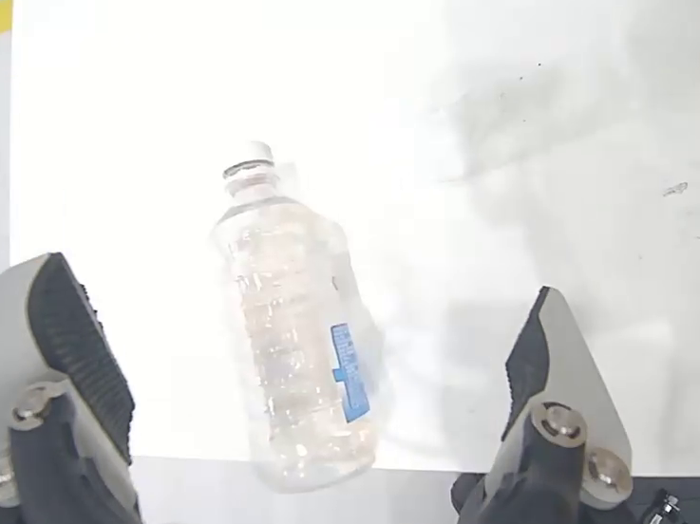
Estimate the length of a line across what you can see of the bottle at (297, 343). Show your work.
Real span ≈ 17.7 cm
Edge pixels: (262, 143), (323, 485)
Apparent span = √((323 - 262)² + (485 - 143)²) = 347 px
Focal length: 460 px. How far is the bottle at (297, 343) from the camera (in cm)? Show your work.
Depth = focal length × real span / apparent span = 460 × 17.7 / 347 = 23.5 cm
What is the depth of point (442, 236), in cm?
26.3
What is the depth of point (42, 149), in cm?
33.6
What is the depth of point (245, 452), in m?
0.284
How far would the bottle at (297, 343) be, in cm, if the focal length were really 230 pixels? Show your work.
Depth = focal length × real span / apparent span = 230 × 17.7 / 347 = 11.7 cm
